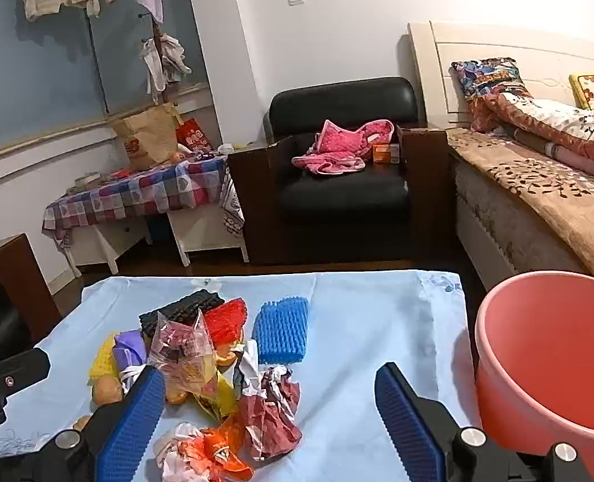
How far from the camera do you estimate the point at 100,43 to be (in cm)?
201.5

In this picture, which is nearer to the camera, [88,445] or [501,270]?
[88,445]

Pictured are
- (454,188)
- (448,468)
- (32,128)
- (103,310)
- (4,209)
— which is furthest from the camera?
(32,128)

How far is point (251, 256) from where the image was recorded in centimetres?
159.9

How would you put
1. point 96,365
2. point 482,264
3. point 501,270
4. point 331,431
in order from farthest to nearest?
point 482,264 > point 501,270 > point 96,365 > point 331,431

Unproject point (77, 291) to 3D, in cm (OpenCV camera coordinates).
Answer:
(-129.0, 27.1, 174.3)

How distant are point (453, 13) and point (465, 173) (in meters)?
1.180

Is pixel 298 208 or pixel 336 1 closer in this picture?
pixel 298 208

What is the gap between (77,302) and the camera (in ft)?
5.307

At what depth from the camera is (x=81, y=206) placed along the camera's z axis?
1.685 m

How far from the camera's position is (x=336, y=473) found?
0.192 metres

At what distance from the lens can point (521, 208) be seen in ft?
2.182

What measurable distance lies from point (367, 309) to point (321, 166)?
3.963 feet

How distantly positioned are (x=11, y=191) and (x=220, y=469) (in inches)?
83.11

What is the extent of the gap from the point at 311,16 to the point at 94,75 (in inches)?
64.20

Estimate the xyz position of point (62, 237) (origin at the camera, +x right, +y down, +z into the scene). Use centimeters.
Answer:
(-142.6, -5.8, 179.0)

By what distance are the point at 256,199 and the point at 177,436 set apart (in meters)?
1.312

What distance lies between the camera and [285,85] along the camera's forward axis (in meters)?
1.923

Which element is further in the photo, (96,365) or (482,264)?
(482,264)

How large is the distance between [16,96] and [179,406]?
88.70 inches

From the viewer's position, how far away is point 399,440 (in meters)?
0.083

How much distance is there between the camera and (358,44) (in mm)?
1750

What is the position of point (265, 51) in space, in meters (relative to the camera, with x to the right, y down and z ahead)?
(-0.169, -1.148, 1.860)
